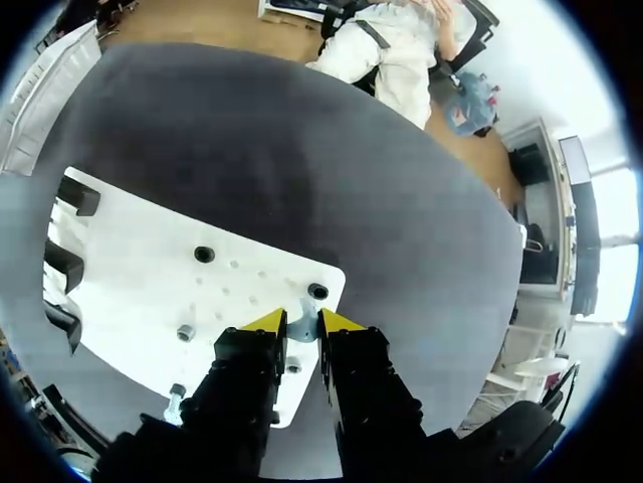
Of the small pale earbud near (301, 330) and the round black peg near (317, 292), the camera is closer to the small pale earbud.
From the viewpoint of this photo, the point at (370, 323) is 162 mm away.
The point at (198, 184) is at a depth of 139 mm.
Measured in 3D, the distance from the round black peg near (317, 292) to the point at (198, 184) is 117 mm.
